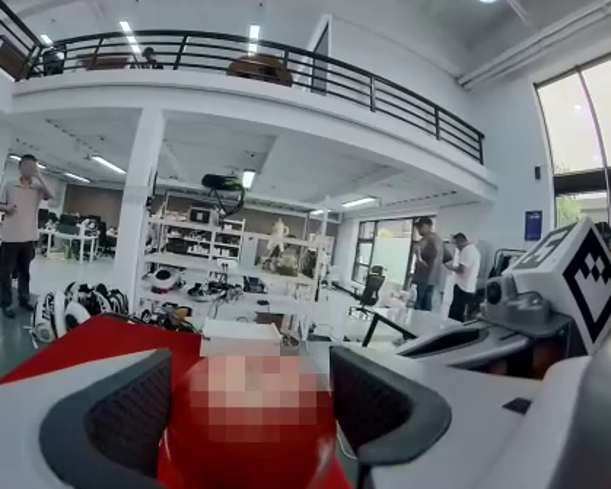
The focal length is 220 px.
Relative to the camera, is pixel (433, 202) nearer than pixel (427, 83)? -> no
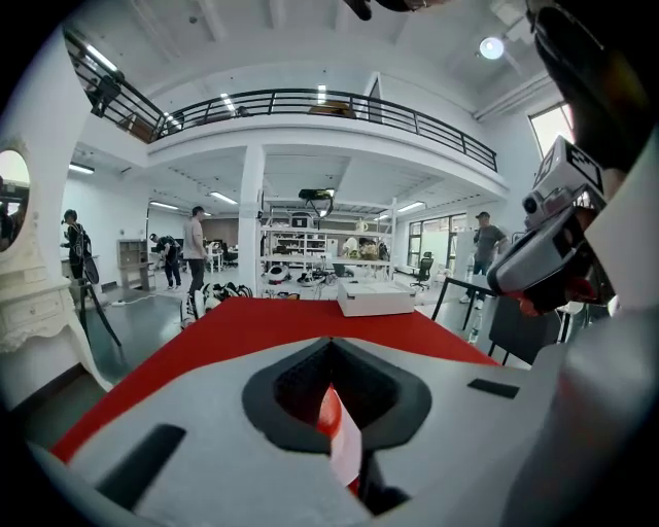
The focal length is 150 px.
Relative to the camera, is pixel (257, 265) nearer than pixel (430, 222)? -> yes
